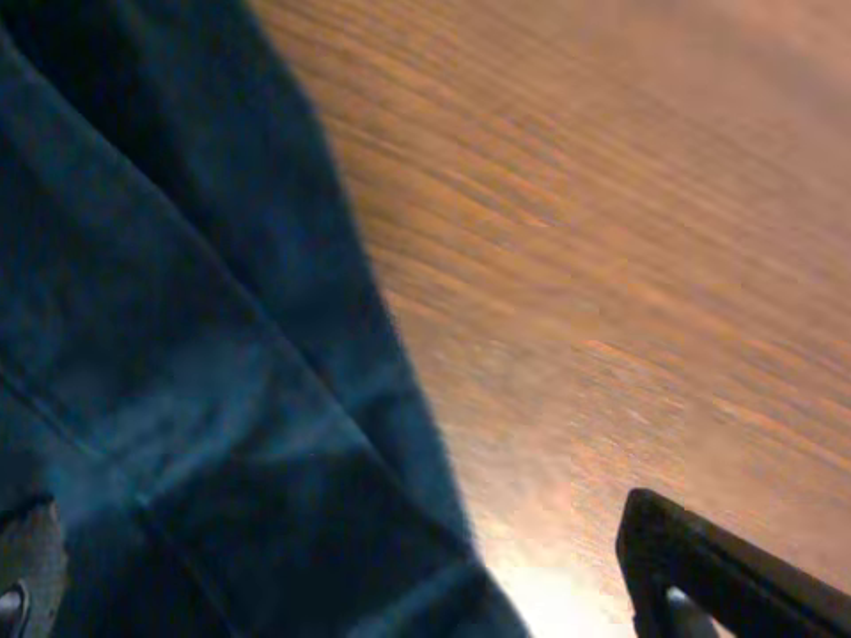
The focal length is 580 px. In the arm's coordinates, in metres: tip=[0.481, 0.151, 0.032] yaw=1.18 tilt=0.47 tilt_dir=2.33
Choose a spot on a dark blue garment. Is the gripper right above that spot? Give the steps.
Dark blue garment: pixel (85, 328)
Where the gripper would land: (306, 460)
Gap right in the image ≈ -0.048 m
Gap up in the image ≈ 0.030 m
Image right, in the arm's axes = (cos(yaw), sin(yaw)) = (cos(1.18), sin(1.18)) = (0.381, 0.925)
Image up, in the arm's axes = (-sin(yaw), cos(yaw)) = (-0.925, 0.381)
Move = gap right × image right + gap up × image up = -0.048 × (0.381, 0.925) + 0.030 × (-0.925, 0.381) = (-0.046, -0.033) m
New position = tip + move = (0.481, 0.151) + (-0.046, -0.033) = (0.435, 0.118) m
Length of the move = √((-0.046)² + (-0.033)²) = 0.057 m
Lined up (within 0.02 m)? 0.057 ≥ 0.02, so no
